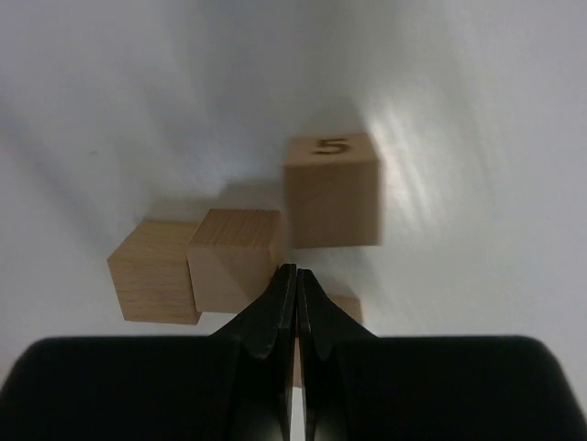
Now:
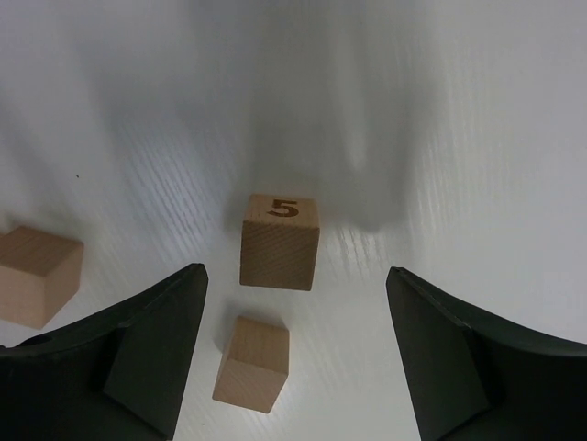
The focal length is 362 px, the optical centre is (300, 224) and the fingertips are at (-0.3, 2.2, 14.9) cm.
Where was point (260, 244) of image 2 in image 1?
[308, 192]
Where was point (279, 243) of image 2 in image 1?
[331, 188]
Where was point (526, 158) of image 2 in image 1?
out of view
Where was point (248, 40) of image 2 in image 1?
out of view
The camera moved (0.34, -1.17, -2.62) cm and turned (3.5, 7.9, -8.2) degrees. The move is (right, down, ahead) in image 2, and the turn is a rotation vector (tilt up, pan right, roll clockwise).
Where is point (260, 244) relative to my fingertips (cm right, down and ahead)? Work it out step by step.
In image 1: (308, 192)
Lens distortion: small
With the camera's turn undone = (308, 192) rotated by (-3.5, -7.9, 8.2) degrees = (261, 212)
Parallax in y = 212 - 244 = -32 px
Pixels from centre = 212 - 224 = -12 px
Depth = (focal length × move down - pixels from centre × move ahead) / parallax = (362 × (-1.17) - (-12) × (-2.62)) / (-32) = (-423.54 - 31.44) / (-32) = -454.98 / (-32) = 14.2 cm
Right of the camera = (x - centre x) × depth / focal length = (260 - 300) × 14.2 / 362 = -1.6 cm
Down from the camera = (y - centre y) × depth / focal length = (244 - 224) × 14.2 / 362 = 0.8 cm
Offset = (right, down, depth) - fingertips = (-1.6, 0.8, 14.2) - (-0.3, 2.2, 14.9) = (-1.3, -1.4, -0.7) cm
Would the fingertips close on that exact spot? maybe
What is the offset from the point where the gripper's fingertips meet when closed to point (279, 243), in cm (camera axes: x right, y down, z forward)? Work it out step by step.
In image 1: (331, 188)
Lens distortion: small
With the camera's turn undone = (331, 188) rotated by (-3.5, -7.9, 8.2) degrees = (284, 211)
Parallax in y = 211 - 243 = -32 px
Pixels from centre = 211 - 224 = -13 px
Depth = (focal length × move down - pixels from centre × move ahead) / parallax = (362 × (-1.17) - (-13) × (-2.62)) / (-32) = (-423.54 - 34.06) / (-32) = -457.6 / (-32) = 14.3 cm
Right of the camera = (x - centre x) × depth / focal length = (279 - 300) × 14.3 / 362 = -0.8 cm
Down from the camera = (y - centre y) × depth / focal length = (243 - 224) × 14.3 / 362 = 0.8 cm
Offset = (right, down, depth) - fingertips = (-0.8, 0.8, 14.3) - (-0.3, 2.2, 14.9) = (-0.5, -1.4, -0.6) cm
Would the fingertips close on that exact spot? maybe
